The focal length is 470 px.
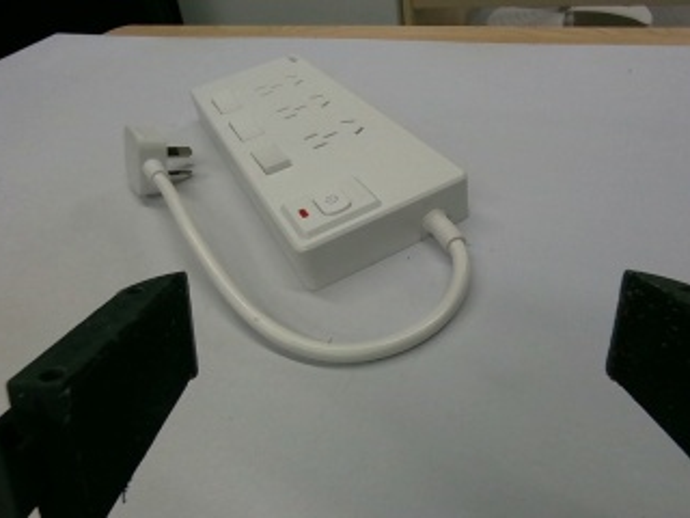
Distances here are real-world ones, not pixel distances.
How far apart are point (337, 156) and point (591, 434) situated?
16.4 centimetres

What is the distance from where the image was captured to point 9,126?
16.33 inches

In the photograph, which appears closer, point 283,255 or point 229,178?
point 283,255

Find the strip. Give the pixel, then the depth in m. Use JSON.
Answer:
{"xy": [324, 162], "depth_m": 0.236}

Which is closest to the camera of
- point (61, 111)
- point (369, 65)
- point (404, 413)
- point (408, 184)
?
point (404, 413)

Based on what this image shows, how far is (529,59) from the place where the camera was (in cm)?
34.0

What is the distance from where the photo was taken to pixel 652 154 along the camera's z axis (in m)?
0.236

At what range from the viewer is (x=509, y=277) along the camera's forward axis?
193mm

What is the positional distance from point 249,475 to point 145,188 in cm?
18.6

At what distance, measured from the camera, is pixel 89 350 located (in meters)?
0.067

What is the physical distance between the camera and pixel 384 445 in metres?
0.150

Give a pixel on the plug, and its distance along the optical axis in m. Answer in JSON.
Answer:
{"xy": [149, 162], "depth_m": 0.264}

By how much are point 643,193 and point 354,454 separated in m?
0.180

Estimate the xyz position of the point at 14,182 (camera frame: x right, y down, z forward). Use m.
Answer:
(-0.231, -0.054, 0.333)

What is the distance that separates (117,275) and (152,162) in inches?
2.63

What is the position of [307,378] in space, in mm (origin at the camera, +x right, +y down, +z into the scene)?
(-14, 44, 174)

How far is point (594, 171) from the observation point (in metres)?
0.235

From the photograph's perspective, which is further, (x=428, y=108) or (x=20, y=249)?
(x=428, y=108)

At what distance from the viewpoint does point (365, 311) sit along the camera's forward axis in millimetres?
193
